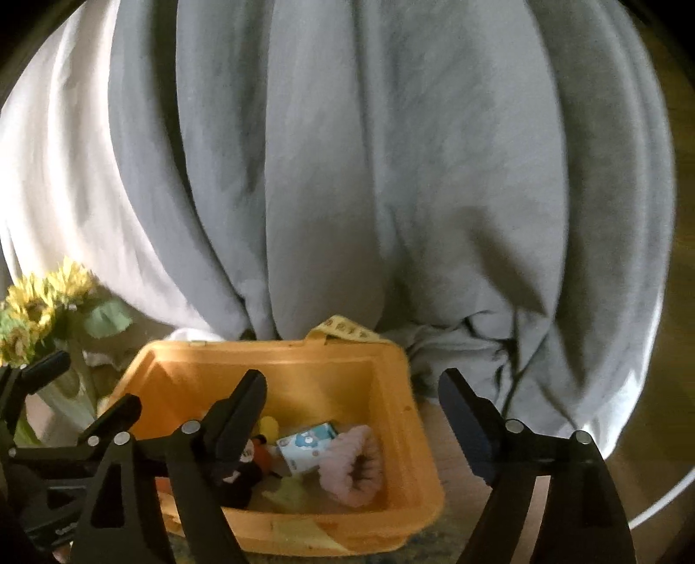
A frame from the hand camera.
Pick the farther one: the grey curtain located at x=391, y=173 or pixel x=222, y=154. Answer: The grey curtain located at x=391, y=173
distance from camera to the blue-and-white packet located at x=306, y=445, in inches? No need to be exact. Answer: Approximately 10 inches
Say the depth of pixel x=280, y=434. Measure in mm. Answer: Approximately 289 millimetres
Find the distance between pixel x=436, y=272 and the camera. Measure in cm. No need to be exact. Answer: Approximately 30 centimetres
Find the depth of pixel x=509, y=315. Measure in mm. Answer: Approximately 298 millimetres
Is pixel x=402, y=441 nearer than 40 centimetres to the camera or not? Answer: Yes
